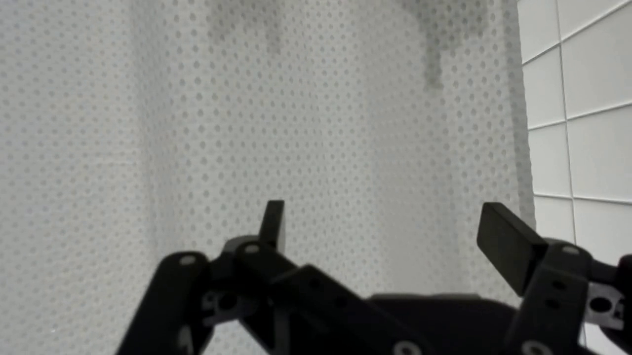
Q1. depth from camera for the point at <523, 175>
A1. Depth: 23.1 cm.

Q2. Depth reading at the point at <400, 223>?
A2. Close to 26.4 cm.

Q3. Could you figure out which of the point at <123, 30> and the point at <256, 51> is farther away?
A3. The point at <123, 30> lies farther out.

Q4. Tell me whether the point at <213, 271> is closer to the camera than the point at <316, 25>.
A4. Yes

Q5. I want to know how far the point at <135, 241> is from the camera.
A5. Roughly 30.5 cm.

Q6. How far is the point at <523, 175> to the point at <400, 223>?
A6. It's about 8.6 cm.

